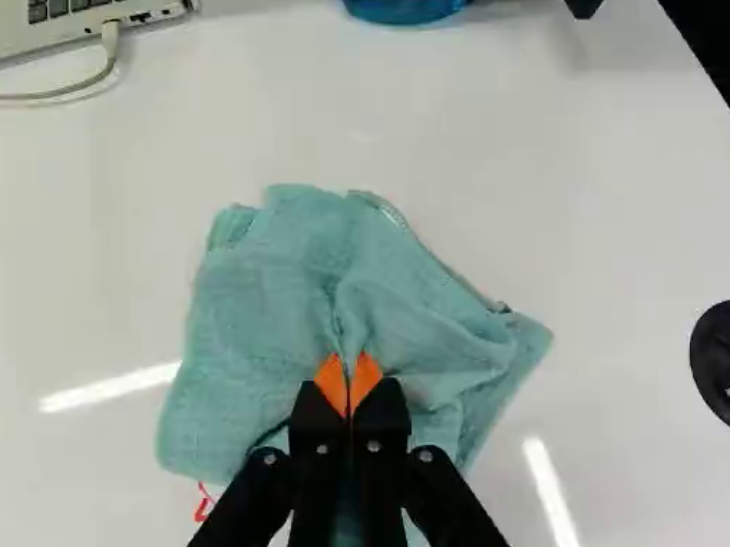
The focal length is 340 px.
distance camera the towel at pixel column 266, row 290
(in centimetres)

18.1 centimetres

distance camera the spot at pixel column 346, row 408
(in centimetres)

13.1 centimetres

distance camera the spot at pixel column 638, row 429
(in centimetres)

20.6 centimetres

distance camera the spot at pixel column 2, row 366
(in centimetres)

19.6 centimetres

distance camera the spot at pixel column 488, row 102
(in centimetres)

28.1 centimetres

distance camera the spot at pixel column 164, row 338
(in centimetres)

20.8 centimetres

